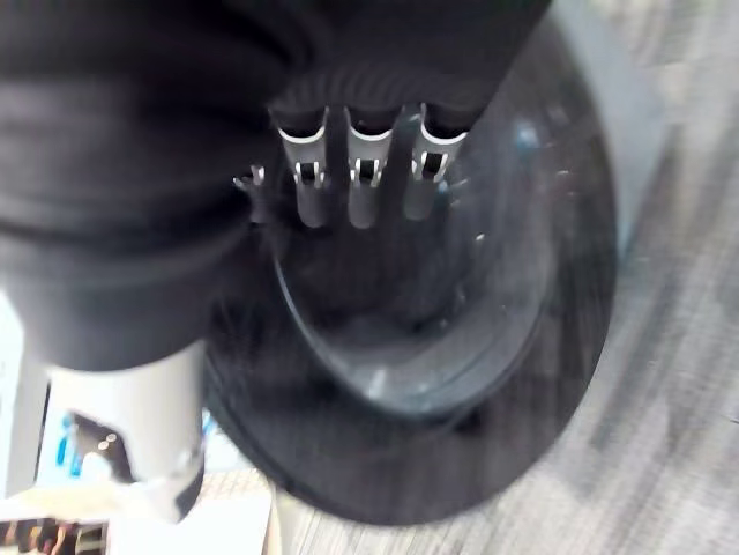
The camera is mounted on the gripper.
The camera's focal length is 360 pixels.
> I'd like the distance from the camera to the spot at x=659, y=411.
Close to 45.8cm.
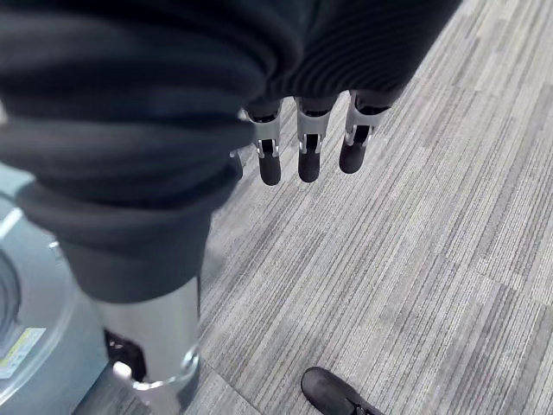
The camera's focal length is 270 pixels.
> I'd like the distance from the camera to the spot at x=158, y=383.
Close to 6.6cm.
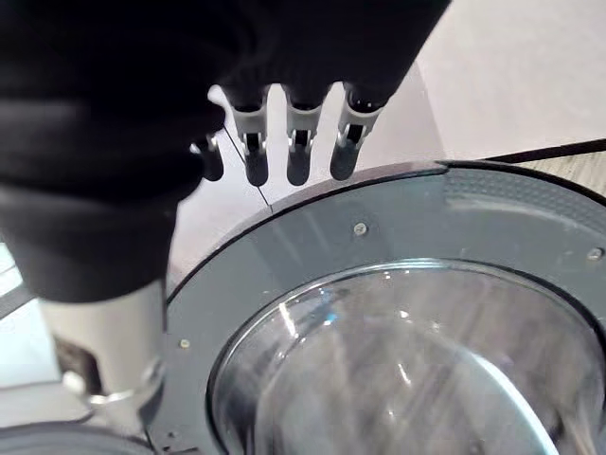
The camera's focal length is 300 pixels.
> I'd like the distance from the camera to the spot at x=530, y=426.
Close to 17.5cm.
